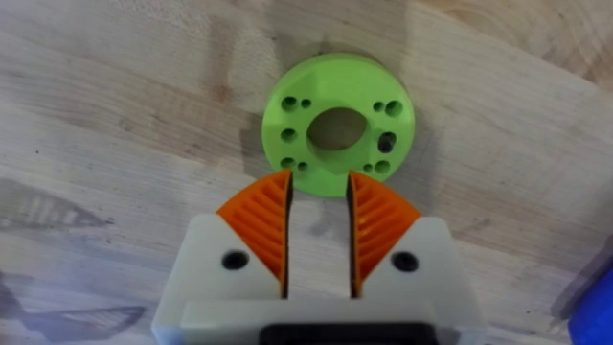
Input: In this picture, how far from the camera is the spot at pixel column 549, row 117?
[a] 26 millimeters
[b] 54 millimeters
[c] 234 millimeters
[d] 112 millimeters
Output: [c]
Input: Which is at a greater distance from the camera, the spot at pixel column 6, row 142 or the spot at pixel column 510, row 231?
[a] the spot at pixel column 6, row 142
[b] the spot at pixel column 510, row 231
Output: [b]
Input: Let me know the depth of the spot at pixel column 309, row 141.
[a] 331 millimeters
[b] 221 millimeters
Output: [b]
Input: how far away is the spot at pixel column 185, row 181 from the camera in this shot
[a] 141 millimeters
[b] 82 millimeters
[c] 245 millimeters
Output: [c]
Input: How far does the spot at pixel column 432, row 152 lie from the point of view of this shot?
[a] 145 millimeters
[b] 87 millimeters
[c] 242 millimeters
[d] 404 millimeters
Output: [c]
